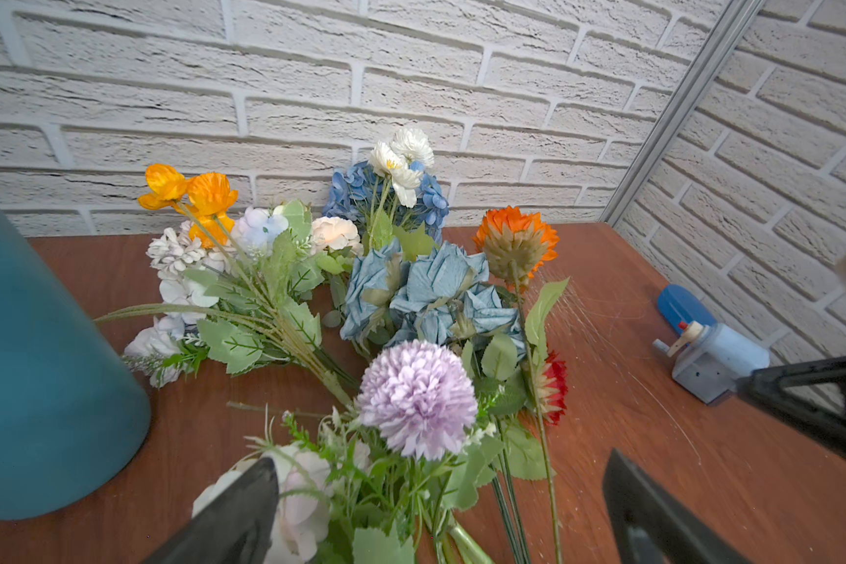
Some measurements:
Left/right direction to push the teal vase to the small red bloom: right.
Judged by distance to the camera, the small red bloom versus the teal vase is farther.
